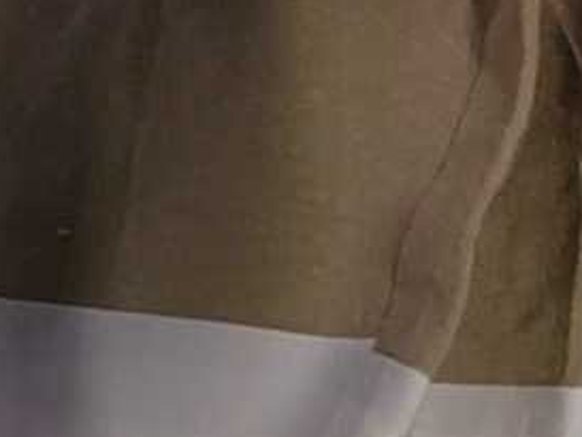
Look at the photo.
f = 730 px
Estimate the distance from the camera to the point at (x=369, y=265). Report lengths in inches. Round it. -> About 5 in
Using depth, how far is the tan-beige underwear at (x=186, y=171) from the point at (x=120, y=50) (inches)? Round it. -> About 1 in
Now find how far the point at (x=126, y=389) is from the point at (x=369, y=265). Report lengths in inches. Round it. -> About 2 in
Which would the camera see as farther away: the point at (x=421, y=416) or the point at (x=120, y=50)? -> The point at (x=120, y=50)
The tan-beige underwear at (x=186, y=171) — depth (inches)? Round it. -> About 5 in
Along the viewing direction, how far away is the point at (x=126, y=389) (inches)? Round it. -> About 5 in
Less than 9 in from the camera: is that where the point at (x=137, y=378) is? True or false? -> True
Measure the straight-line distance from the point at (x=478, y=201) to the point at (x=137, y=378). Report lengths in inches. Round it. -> About 3 in
